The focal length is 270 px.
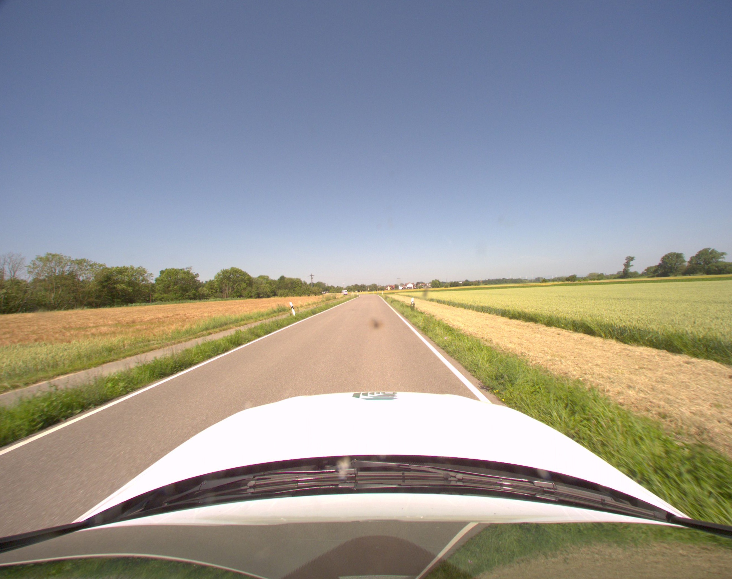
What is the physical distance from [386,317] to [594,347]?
29.4ft

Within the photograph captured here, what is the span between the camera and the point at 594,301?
20.8m

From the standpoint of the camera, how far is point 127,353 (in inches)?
371

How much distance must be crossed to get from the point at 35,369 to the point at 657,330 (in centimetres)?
1746

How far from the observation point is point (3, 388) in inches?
237

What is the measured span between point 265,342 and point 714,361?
1172cm

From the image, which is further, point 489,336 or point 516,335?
point 516,335

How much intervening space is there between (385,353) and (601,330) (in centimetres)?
832

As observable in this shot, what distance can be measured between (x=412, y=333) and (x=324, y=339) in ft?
9.98

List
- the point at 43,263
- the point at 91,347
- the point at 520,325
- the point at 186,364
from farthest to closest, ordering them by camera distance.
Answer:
1. the point at 43,263
2. the point at 520,325
3. the point at 91,347
4. the point at 186,364

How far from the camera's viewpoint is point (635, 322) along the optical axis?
9.48 metres

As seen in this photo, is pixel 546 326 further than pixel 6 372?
Yes

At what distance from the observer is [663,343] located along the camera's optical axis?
7.71m

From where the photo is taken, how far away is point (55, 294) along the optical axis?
73.1 meters

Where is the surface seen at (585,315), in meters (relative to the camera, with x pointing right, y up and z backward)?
(9.22, -1.15, -11.77)

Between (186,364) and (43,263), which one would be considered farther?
(43,263)

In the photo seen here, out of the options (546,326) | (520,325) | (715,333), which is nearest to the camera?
(715,333)

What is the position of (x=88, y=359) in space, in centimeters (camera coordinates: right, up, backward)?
(-912, -227, -883)

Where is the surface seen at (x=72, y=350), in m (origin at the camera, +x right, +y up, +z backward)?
(-9.93, -2.04, -9.12)

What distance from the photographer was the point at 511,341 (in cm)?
899

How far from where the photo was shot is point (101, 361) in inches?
327

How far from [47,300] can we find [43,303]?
1038 mm

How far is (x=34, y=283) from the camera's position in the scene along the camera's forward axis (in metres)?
66.8
